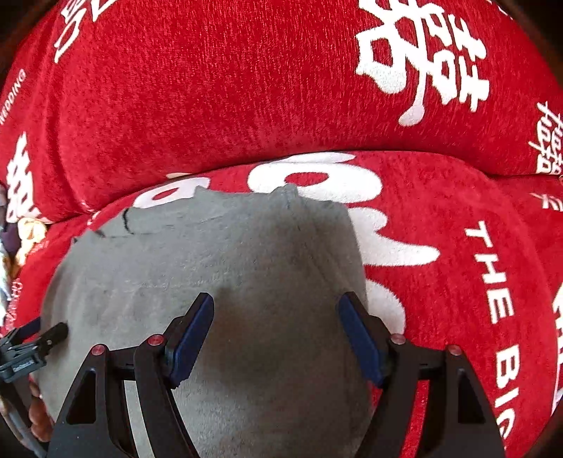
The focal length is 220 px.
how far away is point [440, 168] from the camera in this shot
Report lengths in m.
0.196 metres
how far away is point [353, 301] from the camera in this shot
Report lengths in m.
0.101 metres
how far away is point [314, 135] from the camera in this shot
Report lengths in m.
0.211 metres
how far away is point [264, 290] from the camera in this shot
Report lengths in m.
0.137 metres
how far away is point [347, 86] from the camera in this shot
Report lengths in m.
0.155 metres
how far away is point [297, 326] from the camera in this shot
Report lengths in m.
0.119 metres
